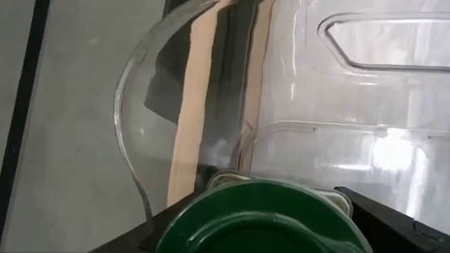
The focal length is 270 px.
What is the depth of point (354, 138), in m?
0.16
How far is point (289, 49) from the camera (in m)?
0.17
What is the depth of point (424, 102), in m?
0.15
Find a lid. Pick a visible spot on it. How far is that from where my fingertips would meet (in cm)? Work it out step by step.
Where the fingertips would meet: pixel (273, 197), depth ≈ 11.0 cm
Lid: pixel (261, 240), depth ≈ 5.8 cm
Ahead = object depth - fingertip depth = 5.8 - 11.0 = -5.2 cm
Right of the fingertips ≈ -0.7 cm
Down from the fingertips ≈ 0.0 cm
Total distance = sqrt(ahead^2 + right^2 + down^2) = sqrt((-5.2)^2 + (-0.7)^2 + 0.0^2) = 5.2 cm
